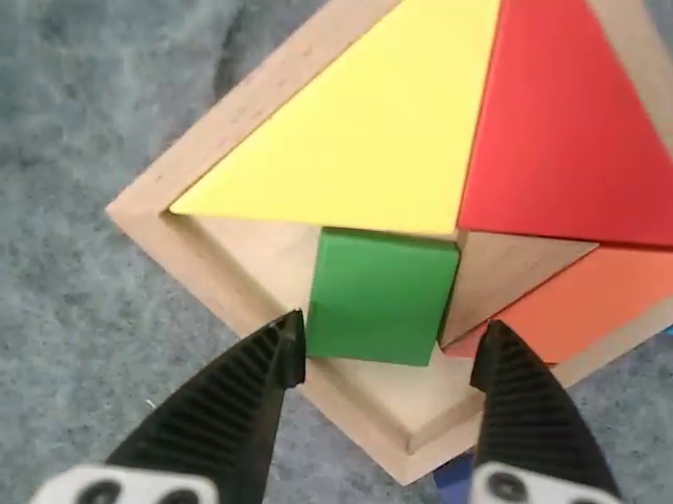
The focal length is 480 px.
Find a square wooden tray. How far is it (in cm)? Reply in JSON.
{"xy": [412, 417], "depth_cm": 15.5}
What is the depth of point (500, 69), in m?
0.107
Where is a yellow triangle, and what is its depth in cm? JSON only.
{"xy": [365, 151], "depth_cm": 11.2}
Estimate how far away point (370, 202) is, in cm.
11.7
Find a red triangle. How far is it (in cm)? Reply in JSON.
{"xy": [571, 163], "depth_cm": 11.6}
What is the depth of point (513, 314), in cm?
13.4
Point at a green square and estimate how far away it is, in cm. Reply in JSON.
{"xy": [382, 286], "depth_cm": 12.6}
